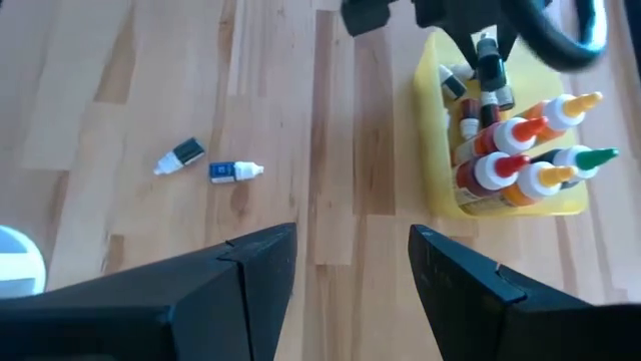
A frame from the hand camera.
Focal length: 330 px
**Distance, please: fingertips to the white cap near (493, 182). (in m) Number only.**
0.174

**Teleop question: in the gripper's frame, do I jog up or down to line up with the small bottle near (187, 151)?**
down

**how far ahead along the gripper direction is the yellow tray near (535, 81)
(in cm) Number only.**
26.5

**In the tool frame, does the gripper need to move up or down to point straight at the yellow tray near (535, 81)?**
up

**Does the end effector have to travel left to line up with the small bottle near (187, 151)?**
yep

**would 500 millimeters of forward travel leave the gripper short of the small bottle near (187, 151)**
nope

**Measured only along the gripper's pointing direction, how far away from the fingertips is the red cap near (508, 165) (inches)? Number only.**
4.9

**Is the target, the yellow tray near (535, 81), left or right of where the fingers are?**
right

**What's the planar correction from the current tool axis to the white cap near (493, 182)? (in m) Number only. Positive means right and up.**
[0.113, -0.029]

